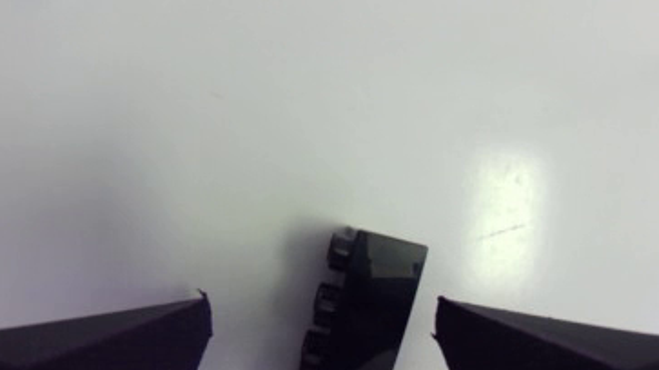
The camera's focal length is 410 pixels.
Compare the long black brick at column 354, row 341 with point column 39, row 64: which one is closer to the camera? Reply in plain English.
In this photo, of the long black brick at column 354, row 341 and point column 39, row 64, the one closer to the camera is the long black brick at column 354, row 341.
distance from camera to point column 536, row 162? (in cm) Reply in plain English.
Along the camera's viewing axis, point column 536, row 162 is 13.7 cm out.
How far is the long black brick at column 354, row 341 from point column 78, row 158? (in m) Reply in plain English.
From the long black brick at column 354, row 341 to point column 78, row 158 it is 0.114 m.
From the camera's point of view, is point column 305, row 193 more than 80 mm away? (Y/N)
Y
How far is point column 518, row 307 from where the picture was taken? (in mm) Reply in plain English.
In camera coordinates, point column 518, row 307 has a depth of 133 mm.
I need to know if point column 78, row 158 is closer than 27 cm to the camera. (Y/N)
Y
